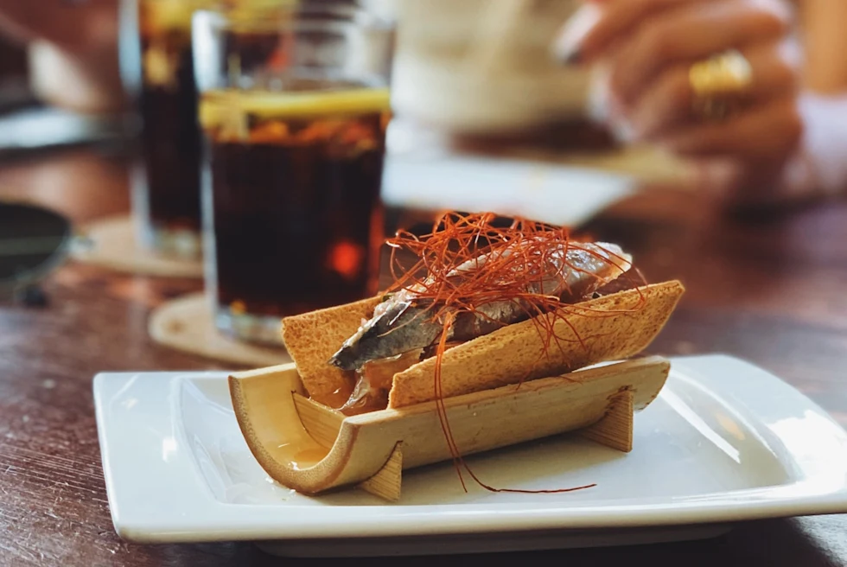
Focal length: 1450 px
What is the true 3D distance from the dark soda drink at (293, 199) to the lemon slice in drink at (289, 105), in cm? 3.7 cm or so.
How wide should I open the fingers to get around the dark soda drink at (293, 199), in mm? 67 mm, roughly.
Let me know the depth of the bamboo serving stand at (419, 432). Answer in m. About 0.387 m from the camera.
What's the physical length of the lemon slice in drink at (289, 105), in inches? Around 2.8 in long.
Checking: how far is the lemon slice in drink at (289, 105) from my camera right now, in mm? I'd say 535 mm.
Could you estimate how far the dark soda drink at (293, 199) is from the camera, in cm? Close to 54.9 cm.
